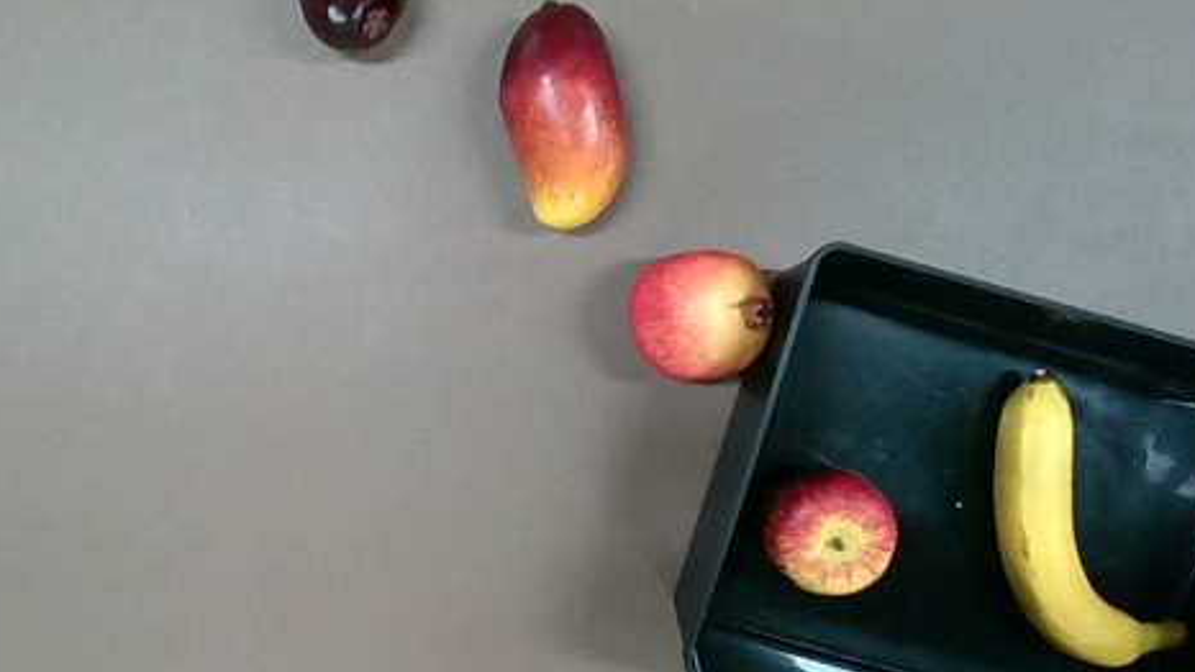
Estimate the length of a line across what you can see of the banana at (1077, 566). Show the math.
True size: about 17.1 cm
Edge pixels: (1001, 415), (1127, 665)
Size in the image = sqrt((1127 - 1001)^2 + (665 - 415)^2) = 280 px
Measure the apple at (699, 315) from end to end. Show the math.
True size: about 7.7 cm
Edge pixels: (629, 315), (773, 315)
Size in the image = 773 - 629 = 144 px
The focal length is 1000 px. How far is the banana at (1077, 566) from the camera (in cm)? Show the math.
Distance from the camera = focal length * true size / size in the image = 1000 * 17.1 / 280 = 61.1 cm
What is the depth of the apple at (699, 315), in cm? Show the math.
Distance from the camera = focal length * true size / size in the image = 1000 * 7.7 / 144 = 53.5 cm
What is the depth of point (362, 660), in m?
0.648
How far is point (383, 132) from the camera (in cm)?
59.8
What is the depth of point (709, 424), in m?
0.616
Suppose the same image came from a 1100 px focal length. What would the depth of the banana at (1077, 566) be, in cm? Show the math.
Distance from the camera = focal length * true size / size in the image = 1100 * 17.1 / 280 = 67.2 cm
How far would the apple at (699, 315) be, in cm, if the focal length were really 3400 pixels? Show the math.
Distance from the camera = focal length * true size / size in the image = 3400 * 7.7 / 144 = 181.8 cm
